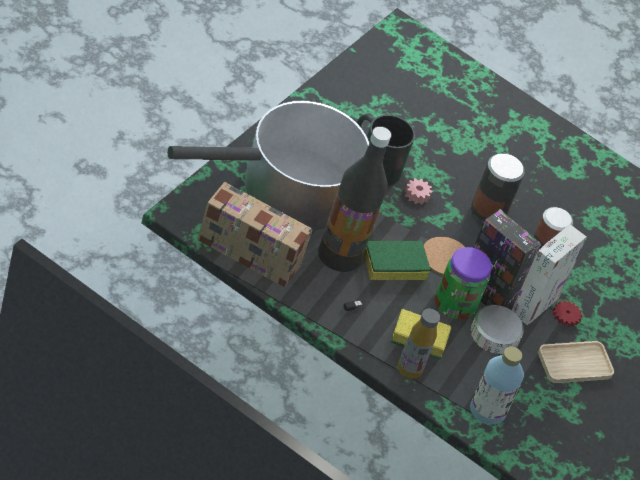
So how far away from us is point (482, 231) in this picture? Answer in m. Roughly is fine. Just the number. 4.0
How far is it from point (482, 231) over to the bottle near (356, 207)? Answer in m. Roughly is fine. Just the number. 0.2
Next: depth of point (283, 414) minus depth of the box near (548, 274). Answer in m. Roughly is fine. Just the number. 0.7
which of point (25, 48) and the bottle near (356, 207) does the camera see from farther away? point (25, 48)
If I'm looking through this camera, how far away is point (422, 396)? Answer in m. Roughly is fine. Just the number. 3.9
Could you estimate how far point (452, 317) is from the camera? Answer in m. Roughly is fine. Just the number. 4.0
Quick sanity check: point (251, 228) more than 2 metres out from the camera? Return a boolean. True
